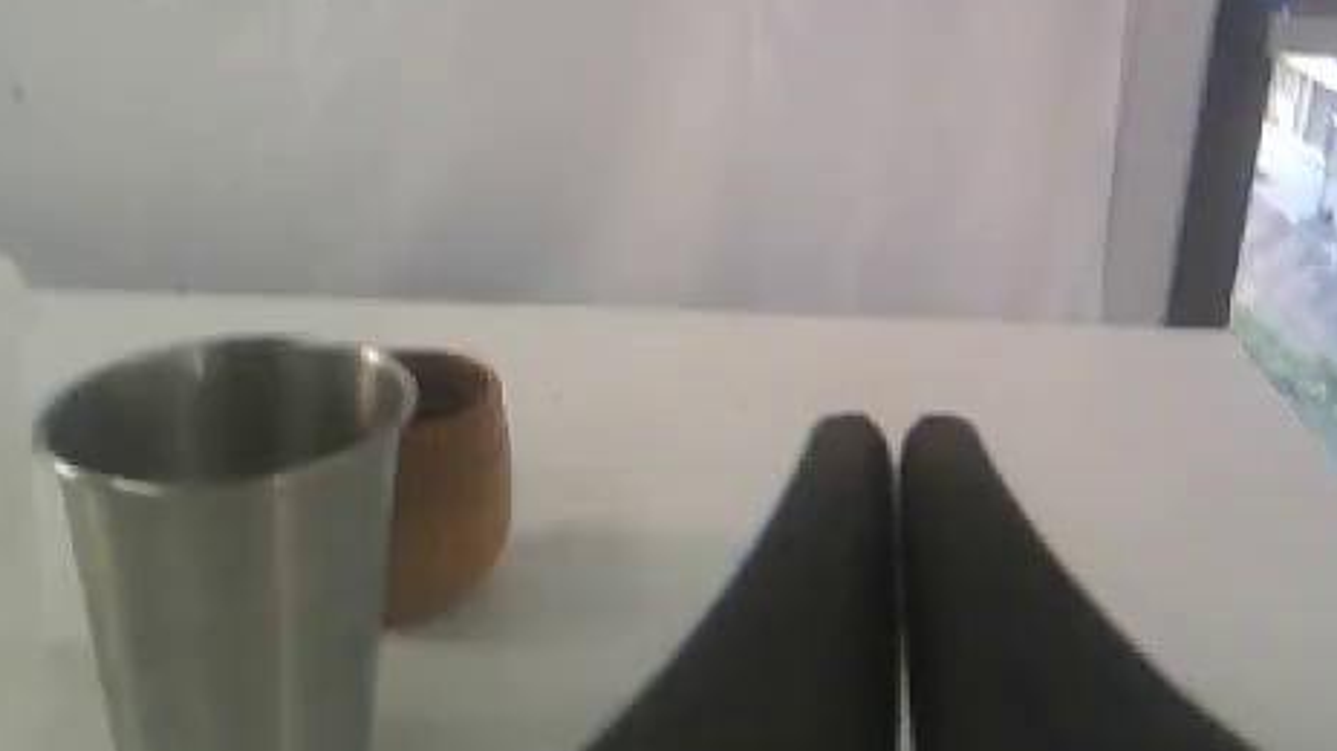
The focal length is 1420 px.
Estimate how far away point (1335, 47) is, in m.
0.884
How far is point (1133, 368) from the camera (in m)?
0.823
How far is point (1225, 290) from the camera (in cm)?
94.6
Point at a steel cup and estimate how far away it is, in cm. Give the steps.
Position in the image: (223, 593)
Edges: (78, 578), (381, 619)
Apparent size = sqrt((381 - 78)^2 + (619 - 578)^2) = 306 px
True size: about 8.5 cm
Distance = focal length * true size / apparent size = 1420 * 8.5 / 306 = 39.4 cm
